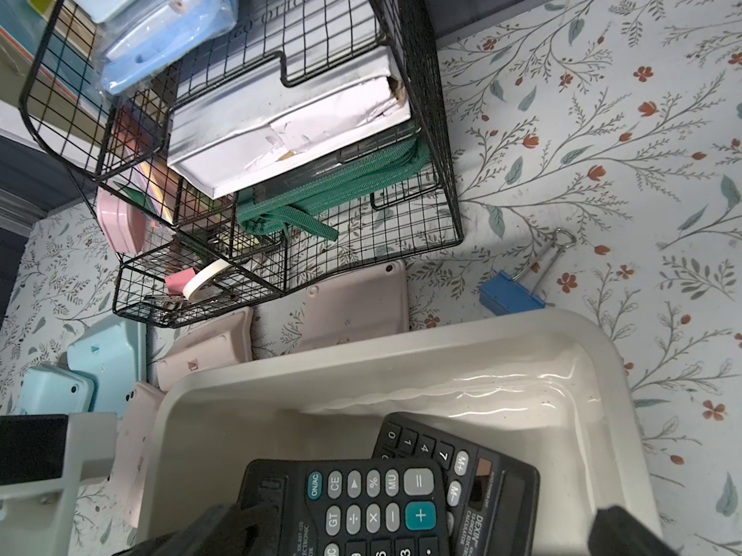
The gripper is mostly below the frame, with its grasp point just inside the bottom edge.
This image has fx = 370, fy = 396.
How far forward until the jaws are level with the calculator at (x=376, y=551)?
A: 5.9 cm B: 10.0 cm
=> B: 10.0 cm
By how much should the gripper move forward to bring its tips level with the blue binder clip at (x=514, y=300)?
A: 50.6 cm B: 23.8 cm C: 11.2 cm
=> B: 23.8 cm
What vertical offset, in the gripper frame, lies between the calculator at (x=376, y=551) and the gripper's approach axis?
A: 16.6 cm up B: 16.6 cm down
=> B: 16.6 cm down
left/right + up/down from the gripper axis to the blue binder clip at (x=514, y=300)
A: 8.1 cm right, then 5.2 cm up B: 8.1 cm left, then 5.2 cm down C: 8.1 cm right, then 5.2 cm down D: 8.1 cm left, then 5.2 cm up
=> C: 8.1 cm right, then 5.2 cm down
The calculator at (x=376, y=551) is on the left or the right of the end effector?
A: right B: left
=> B: left
